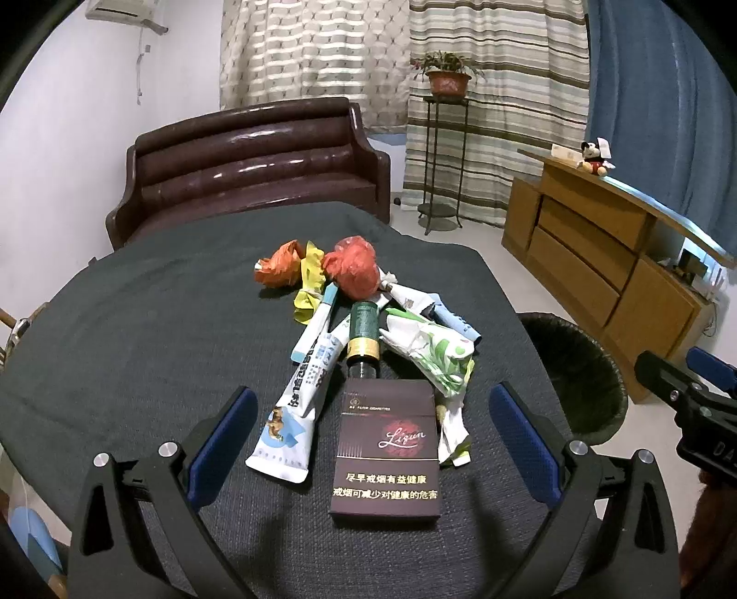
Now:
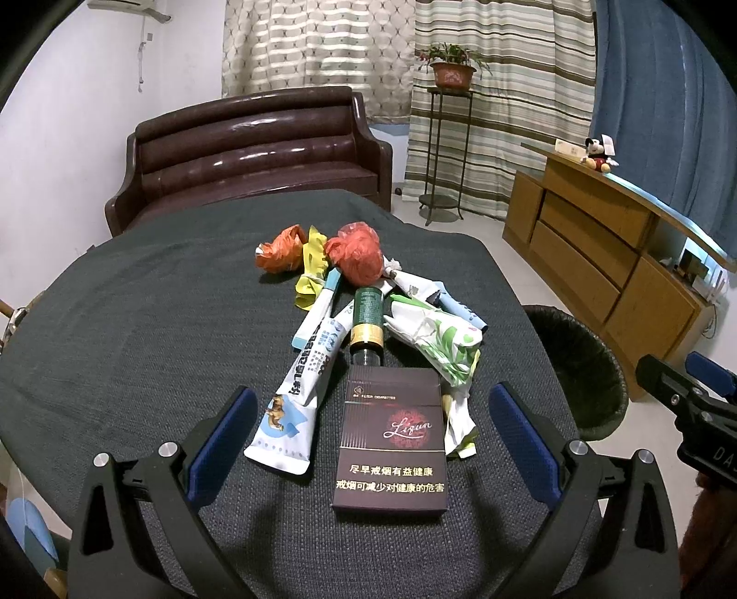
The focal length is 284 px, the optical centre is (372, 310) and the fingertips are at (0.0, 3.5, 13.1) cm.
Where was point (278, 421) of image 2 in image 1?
[278, 432]
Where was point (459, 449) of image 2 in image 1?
[453, 457]
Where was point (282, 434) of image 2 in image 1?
[281, 444]
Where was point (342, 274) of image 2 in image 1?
[339, 289]
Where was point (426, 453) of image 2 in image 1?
[420, 461]
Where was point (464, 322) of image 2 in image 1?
[456, 334]
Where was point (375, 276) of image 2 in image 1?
[371, 289]
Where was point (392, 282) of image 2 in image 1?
[388, 295]
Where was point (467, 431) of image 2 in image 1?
[460, 440]
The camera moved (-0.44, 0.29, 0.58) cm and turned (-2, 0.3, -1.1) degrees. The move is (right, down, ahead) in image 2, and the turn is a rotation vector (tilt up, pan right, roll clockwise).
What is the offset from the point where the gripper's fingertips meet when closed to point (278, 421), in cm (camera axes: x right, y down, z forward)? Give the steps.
Match in image 1: (278, 432)
Lens distortion: too large to triangulate
Estimated depth ~ 13.2 cm
Right of the camera ~ -4.8 cm
Down from the camera ~ 5.7 cm
Offset = (right, down, depth) - fingertips = (-4.8, 5.7, 13.2) - (0.0, 3.5, 13.1) = (-4.8, 2.2, 0.1) cm
Would the fingertips close on that exact spot? no
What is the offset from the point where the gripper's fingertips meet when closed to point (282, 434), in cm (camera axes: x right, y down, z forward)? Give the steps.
Match in image 1: (281, 444)
Lens distortion: too large to triangulate
Estimated depth ~ 12.8 cm
Right of the camera ~ -4.6 cm
Down from the camera ~ 6.3 cm
Offset = (right, down, depth) - fingertips = (-4.6, 6.3, 12.8) - (0.0, 3.5, 13.1) = (-4.6, 2.8, -0.3) cm
Would the fingertips close on that exact spot? no
